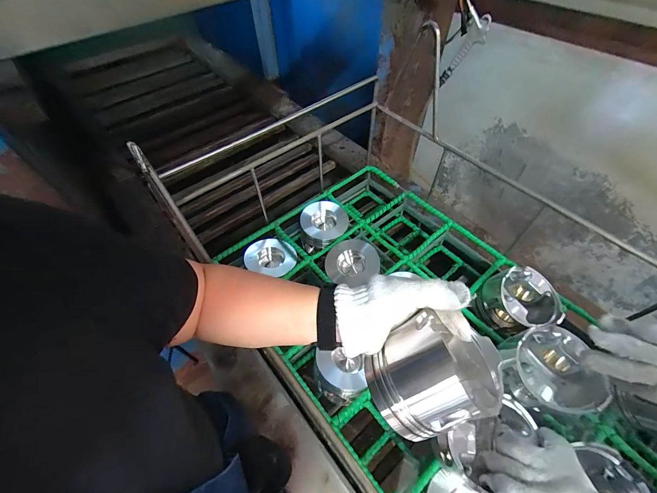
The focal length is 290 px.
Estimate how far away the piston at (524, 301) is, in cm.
54.8
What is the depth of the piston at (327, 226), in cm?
70.0
